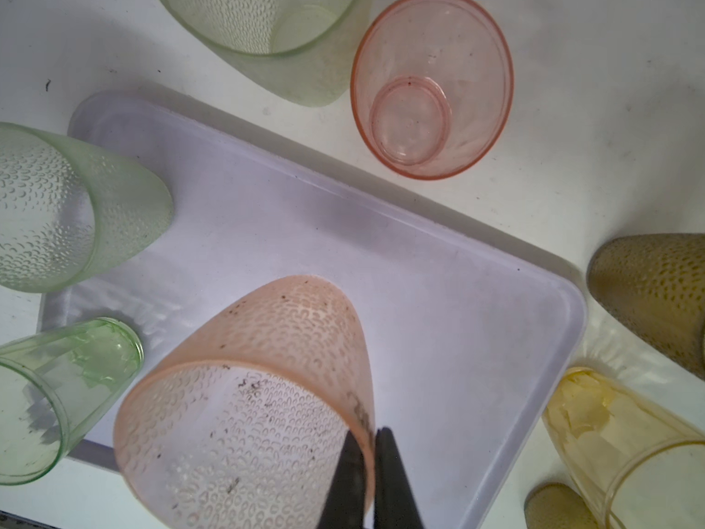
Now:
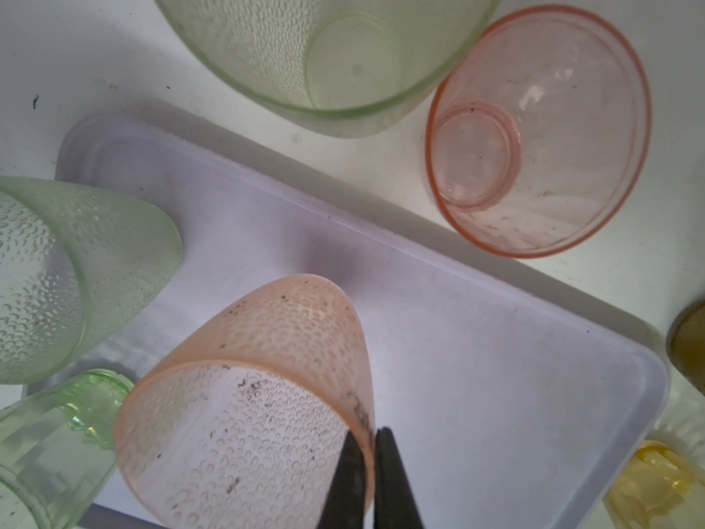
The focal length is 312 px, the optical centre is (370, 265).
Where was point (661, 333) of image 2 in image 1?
[581, 270]
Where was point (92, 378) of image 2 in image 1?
[96, 322]
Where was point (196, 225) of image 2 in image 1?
[184, 186]
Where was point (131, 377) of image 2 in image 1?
[129, 324]
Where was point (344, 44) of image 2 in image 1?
[302, 32]
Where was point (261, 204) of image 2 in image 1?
[238, 167]
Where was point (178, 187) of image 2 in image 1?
[168, 153]
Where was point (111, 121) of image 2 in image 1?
[112, 99]
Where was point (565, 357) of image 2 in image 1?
[501, 293]
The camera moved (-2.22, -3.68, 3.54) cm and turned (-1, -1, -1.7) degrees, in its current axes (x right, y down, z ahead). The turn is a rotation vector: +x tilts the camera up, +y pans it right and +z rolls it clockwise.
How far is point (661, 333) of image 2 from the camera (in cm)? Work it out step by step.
In image 1: (581, 270)
Lens distortion: small
With the camera's turn undone = (581, 270) rotated by (1, 1, 1.7) degrees = (589, 271)
Parallax in x = 589 - 661 = -72 px
Pixels from centre = 589 - 370 = 219 px
Depth = (focal length × move right - pixels from centre × move ahead) / parallax = (312 × (-2.22) - 219 × 3.54) / (-72) = (-692.64 - 775.26) / (-72) = -1467.9 / (-72) = 20.4 cm
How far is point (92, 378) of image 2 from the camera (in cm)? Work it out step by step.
In image 1: (96, 322)
Lens distortion: small
With the camera's turn undone = (96, 322) rotated by (1, 1, 1.7) degrees = (105, 308)
Parallax in y = 308 - 378 = -70 px
Pixels from centre = 308 - 265 = 43 px
Depth = (focal length × move down - pixels from centre × move ahead) / parallax = (312 × (-3.68) - 43 × 3.54) / (-70) = (-1148.16 - 152.22) / (-70) = -1300.38 / (-70) = 18.6 cm
